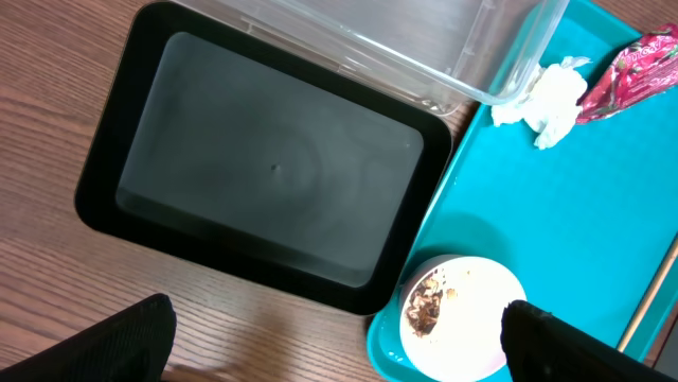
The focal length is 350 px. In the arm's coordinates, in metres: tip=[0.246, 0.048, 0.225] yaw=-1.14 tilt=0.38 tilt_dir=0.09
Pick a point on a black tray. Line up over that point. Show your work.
Black tray: pixel (265, 168)
Spot straight below the gripper: (306, 203)
Gap right in the image ≈ -0.038 m
Gap up in the image ≈ 0.033 m
Image right, in the arm's axes = (cos(yaw), sin(yaw)) = (cos(-1.14), sin(-1.14)) = (0.418, -0.909)
Image up, in the arm's axes = (-sin(yaw), cos(yaw)) = (0.909, 0.418)
Move = gap right · image right + gap up · image up = -0.038 · (0.418, -0.909) + 0.033 · (0.909, 0.418) = (0.014, 0.048) m
New position = tip + move = (0.246, 0.048) + (0.014, 0.048) = (0.260, 0.096) m
Length of the move = √(0.014² + 0.048²) = 0.050 m
Lined up to begin with (within 0.02 m)? 0.050 ≥ 0.02, so no
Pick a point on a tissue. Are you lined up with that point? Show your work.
Tissue: pixel (545, 106)
Spot straight below the gripper: (306, 203)
Gap right in the image ≈ 0.216 m
Gap up in the image ≈ 0.092 m
Image right, in the arm's axes = (cos(yaw), sin(yaw)) = (cos(-1.14), sin(-1.14)) = (0.418, -0.909)
Image up, in the arm's axes = (-sin(yaw), cos(yaw)) = (0.909, 0.418)
Move = gap right · image right + gap up · image up = 0.216 · (0.418, -0.909) + 0.092 · (0.909, 0.418) = (0.174, -0.158) m
New position = tip + move = (0.246, 0.048) + (0.174, -0.158) = (0.420, -0.110) m
Length of the move = √(0.174² + (-0.158)²) = 0.235 m
Lined up (within 0.02 m)? 0.235 ≥ 0.02, so no
